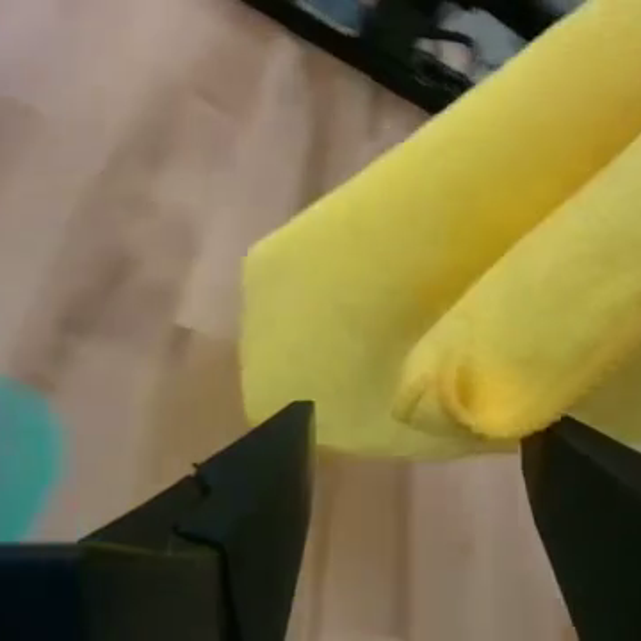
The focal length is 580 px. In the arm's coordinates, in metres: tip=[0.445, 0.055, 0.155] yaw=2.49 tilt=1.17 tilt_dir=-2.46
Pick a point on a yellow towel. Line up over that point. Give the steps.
Yellow towel: pixel (636, 234)
Going straight down, the gripper lands at: (419, 427)
Gap right in the picture: about 0.006 m
Gap up in the picture: about 0.006 m
Picture right, in the arm's axes = (cos(yaw), sin(yaw)) = (cos(2.49), sin(2.49)) = (-0.795, 0.606)
Picture up, in the arm's axes = (-sin(yaw), cos(yaw)) = (-0.606, -0.795)
Move = gap right * picture right + gap up * picture up = 0.006 * (-0.795, 0.606) + 0.006 * (-0.606, -0.795) = (-0.008, -0.001) m
Target = tip + move = (0.445, 0.055) + (-0.008, -0.001) = (0.437, 0.054) m
Length of the move = sqrt((-0.008)^2 + (-0.001)^2) = 0.008 m
Lined up to begin with (within 0.02 m)? 0.008 < 0.02, so yes
